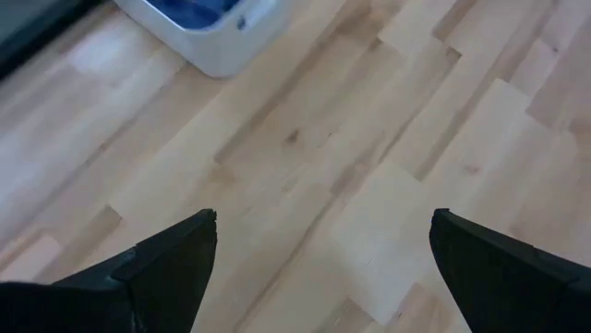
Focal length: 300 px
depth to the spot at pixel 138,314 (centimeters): 6.1
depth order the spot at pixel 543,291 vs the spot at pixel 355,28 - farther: spot at pixel 355,28
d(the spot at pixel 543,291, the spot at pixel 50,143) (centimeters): 38.3
